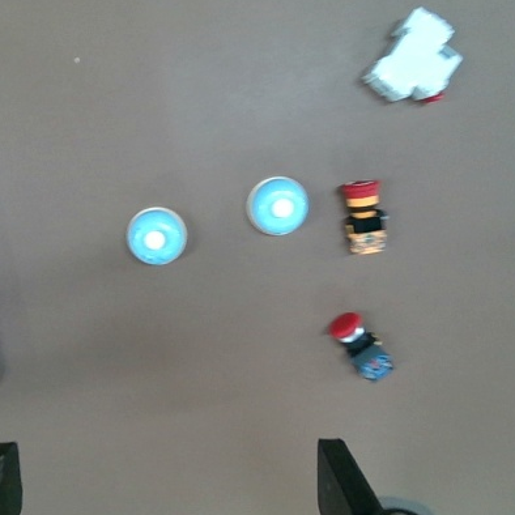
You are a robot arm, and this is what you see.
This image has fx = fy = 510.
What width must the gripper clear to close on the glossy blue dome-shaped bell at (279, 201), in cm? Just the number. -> 6.4
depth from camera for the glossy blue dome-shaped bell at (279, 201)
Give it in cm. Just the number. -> 52.7
